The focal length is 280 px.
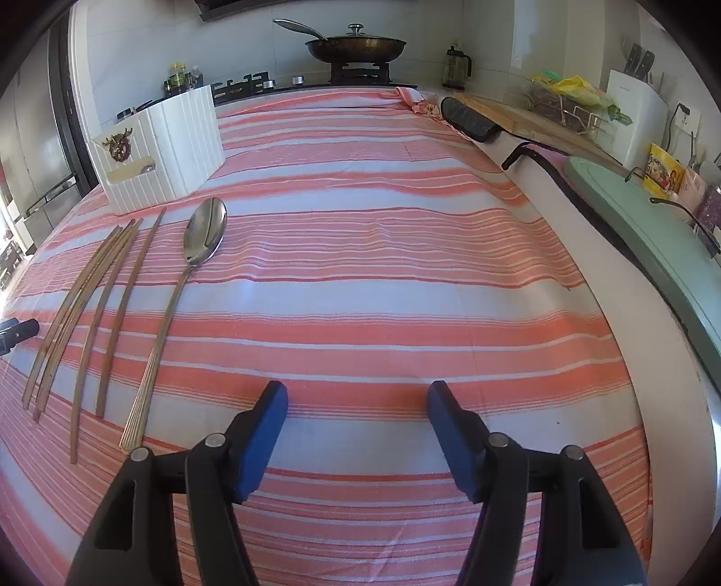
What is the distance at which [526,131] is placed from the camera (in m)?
0.214

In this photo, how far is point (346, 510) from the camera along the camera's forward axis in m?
0.089

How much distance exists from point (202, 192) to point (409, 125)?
364 millimetres

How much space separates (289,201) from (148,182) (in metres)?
0.193

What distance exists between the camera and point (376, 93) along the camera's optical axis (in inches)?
19.24

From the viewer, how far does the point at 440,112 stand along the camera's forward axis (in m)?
0.473

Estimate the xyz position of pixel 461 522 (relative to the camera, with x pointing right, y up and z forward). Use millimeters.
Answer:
(43, -85, 82)

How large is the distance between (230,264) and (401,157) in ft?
0.753

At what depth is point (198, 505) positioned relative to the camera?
46 mm

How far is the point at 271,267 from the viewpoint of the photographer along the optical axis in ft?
0.576

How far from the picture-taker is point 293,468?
0.100m

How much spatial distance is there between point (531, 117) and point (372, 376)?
0.461m

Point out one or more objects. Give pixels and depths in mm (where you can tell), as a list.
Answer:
- cream ribbed utensil holder (161,149): 205 mm
- metal spoon (198,253): 180 mm
- green tray (654,234)
- lidded pan (355,45)
- knife block (636,108)
- cutting board (531,117)

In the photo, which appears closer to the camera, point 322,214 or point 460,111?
point 322,214

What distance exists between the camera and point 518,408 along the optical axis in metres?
0.111

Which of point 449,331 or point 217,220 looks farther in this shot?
point 217,220

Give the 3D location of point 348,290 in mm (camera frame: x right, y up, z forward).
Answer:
(-4, 12, 161)

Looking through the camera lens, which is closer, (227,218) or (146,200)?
(227,218)
